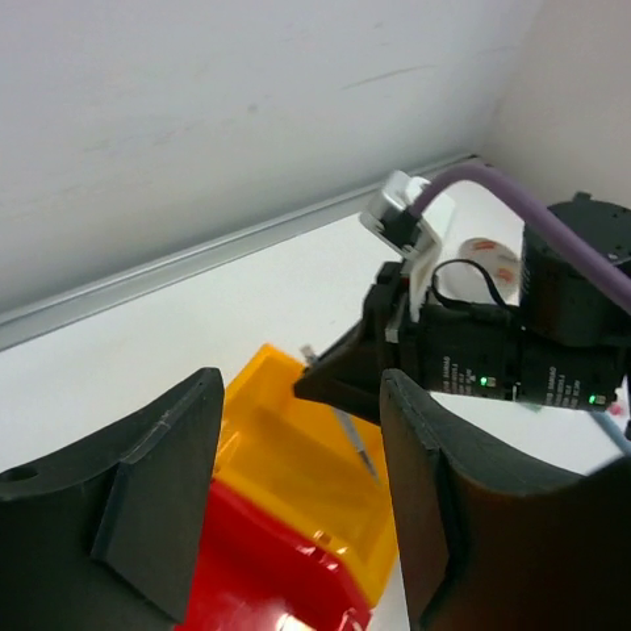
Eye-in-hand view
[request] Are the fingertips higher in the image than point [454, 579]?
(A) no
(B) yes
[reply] B
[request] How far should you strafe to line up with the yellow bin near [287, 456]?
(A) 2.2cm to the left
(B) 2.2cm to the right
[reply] A
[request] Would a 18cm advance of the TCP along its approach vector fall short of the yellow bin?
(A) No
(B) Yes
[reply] A
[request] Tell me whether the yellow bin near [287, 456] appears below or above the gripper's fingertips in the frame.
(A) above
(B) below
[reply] B
